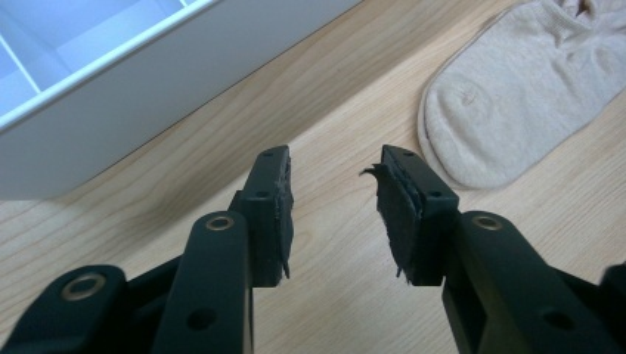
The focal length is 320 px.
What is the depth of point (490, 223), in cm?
7.5
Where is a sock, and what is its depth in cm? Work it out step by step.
Location: (510, 95)
Endpoints: (486, 29), (568, 134)
Span in the image = √((568 − 486)² + (134 − 29)²) = 133 px
True span ≈ 8.4 cm
Distance = focal length × true span ÷ span in the image = 320 × 8.4 ÷ 133 = 20.2 cm
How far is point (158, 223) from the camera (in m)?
0.167
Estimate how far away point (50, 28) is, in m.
0.173
